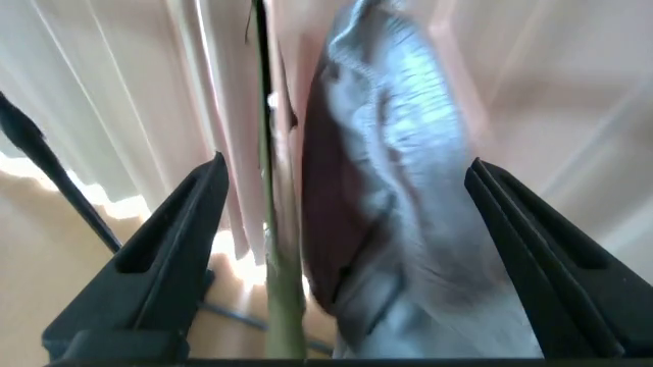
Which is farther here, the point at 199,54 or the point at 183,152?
the point at 183,152

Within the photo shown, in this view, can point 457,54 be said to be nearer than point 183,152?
Yes

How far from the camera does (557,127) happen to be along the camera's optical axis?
53.7cm

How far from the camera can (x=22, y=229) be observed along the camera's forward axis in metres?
1.13

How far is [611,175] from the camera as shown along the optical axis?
22.95 inches

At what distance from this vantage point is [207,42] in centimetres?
56.1

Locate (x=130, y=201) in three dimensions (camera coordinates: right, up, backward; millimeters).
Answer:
(-659, -54, -1120)

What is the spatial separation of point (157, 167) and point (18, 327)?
0.63 meters

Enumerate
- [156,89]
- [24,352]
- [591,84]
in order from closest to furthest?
[591,84], [156,89], [24,352]

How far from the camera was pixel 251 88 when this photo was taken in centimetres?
61.7

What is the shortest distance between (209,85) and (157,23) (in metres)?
0.13

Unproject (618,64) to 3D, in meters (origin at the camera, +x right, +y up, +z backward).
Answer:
(0.396, 0.163, -0.442)

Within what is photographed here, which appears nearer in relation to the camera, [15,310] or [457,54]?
[457,54]

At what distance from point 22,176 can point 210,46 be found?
3.731ft

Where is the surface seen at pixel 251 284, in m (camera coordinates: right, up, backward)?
(-0.235, -0.320, -1.067)

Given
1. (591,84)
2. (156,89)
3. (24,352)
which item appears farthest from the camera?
(24,352)

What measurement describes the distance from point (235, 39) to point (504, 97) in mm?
443

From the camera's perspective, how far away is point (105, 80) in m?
0.69

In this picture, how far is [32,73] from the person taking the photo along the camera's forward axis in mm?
723

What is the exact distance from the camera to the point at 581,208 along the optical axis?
0.66 metres

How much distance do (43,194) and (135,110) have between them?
77.1 cm

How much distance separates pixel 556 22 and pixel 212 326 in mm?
1063

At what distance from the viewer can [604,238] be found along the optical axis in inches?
27.14
